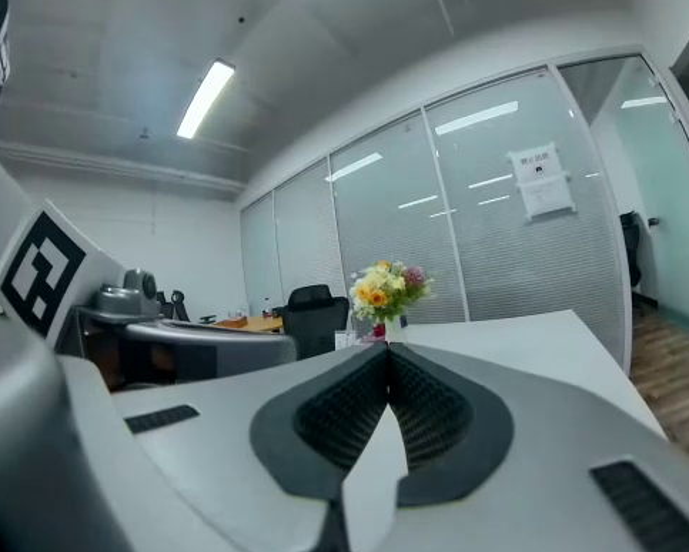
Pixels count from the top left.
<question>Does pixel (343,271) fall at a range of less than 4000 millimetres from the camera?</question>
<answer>Yep</answer>
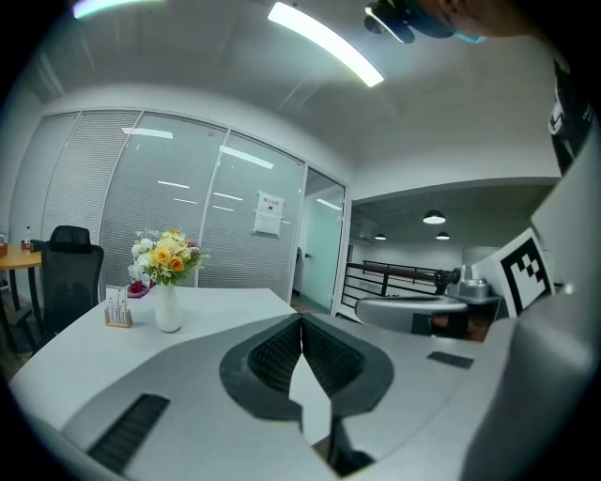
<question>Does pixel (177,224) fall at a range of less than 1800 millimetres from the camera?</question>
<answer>Yep</answer>
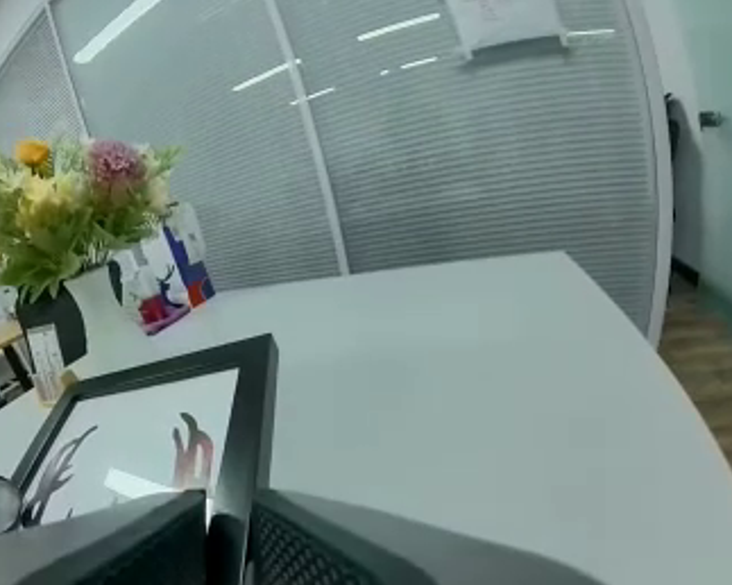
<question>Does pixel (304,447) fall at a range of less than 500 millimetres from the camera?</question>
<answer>Yep</answer>
